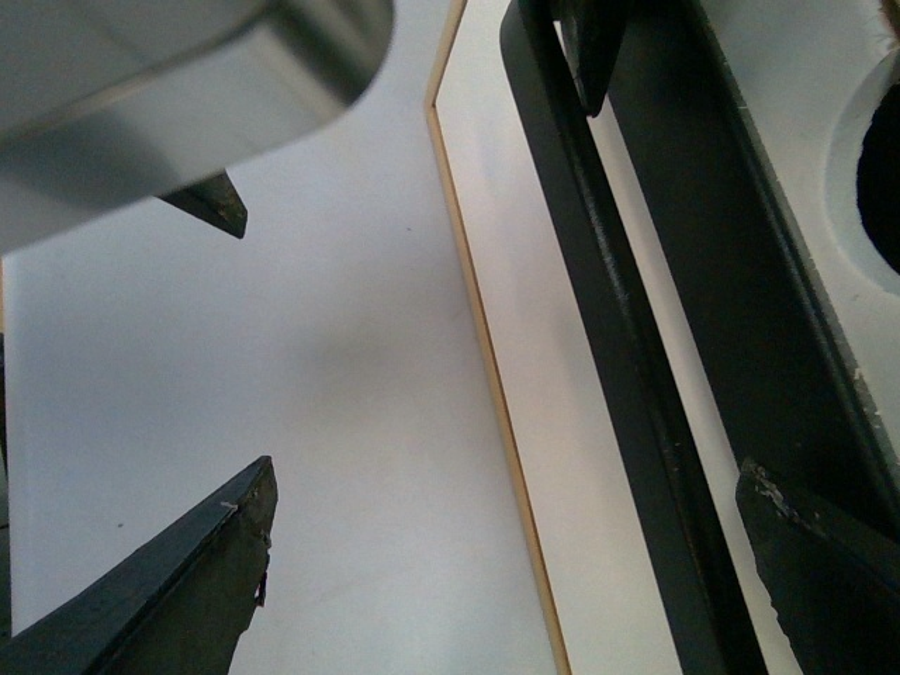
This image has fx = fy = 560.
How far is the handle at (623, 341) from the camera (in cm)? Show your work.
True size ≈ 1.2 cm
Opposite edges: (592, 352), (656, 331)
Size in pixels = √((656 - 592)² + (352 - 331)²) = 67 px
Depth = focal length × true size / size in pixels = 560 × 1.2 / 67 = 10.0 cm
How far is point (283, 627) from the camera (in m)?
0.211
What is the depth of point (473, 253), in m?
0.263
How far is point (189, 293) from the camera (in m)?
0.242
